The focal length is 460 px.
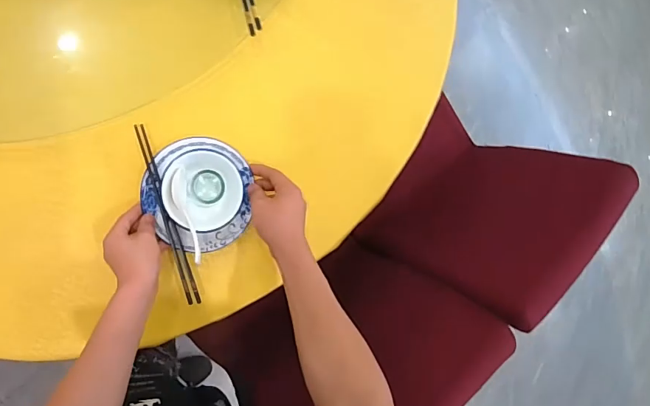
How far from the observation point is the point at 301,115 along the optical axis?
0.69m

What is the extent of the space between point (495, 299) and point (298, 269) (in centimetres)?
36.7

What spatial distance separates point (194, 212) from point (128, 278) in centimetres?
14.0

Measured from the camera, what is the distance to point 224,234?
0.63 m

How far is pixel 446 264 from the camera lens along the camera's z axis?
0.83 metres

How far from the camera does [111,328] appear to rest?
17.56 inches

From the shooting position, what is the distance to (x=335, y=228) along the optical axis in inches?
28.11

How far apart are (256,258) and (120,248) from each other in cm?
22.1

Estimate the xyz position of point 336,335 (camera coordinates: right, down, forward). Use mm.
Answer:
(15, 141, 476)

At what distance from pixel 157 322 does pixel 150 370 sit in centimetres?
7.8

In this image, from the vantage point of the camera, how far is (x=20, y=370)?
45.67 inches

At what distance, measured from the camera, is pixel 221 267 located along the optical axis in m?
0.66

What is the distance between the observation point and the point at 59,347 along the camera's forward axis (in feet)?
1.83

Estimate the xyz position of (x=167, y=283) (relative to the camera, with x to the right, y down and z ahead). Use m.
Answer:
(-0.228, 0.116, 0.628)

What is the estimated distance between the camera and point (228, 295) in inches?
25.87

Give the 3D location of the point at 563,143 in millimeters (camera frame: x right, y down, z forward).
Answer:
(1125, -295, 1903)
